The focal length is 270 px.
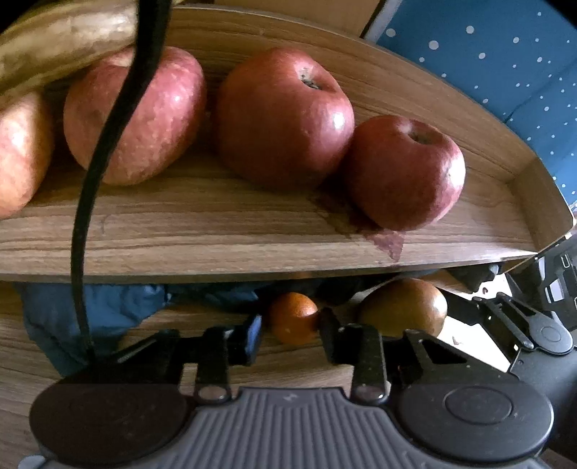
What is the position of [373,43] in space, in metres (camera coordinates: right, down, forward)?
(0.052, -0.131, 0.125)

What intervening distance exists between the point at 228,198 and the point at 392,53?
139 millimetres

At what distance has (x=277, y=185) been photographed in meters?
0.123

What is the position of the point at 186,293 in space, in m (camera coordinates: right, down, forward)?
(-0.056, 0.023, 0.133)

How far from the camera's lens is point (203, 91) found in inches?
3.59

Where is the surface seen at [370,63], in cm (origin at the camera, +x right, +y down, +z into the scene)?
(4.9, -11.5, 13.0)

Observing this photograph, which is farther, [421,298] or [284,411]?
[421,298]

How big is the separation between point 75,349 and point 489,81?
35.5 centimetres

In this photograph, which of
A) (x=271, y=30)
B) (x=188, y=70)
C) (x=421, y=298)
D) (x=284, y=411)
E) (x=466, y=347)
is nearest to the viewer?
(x=284, y=411)

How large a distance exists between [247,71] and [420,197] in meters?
0.093

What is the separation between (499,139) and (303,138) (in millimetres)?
247

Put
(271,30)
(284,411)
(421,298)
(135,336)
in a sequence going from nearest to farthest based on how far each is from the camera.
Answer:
1. (284,411)
2. (271,30)
3. (135,336)
4. (421,298)

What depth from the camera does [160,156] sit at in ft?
0.299

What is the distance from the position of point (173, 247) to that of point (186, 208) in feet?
0.064

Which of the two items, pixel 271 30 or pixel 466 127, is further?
pixel 466 127

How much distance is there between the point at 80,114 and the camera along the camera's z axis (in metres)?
0.065

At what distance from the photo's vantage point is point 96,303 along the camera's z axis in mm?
102

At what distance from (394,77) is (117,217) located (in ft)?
0.595

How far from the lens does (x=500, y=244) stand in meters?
0.197

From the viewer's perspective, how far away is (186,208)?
0.113 metres

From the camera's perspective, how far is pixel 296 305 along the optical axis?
0.151 m

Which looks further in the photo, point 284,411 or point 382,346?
point 382,346

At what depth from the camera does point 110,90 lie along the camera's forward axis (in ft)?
0.211
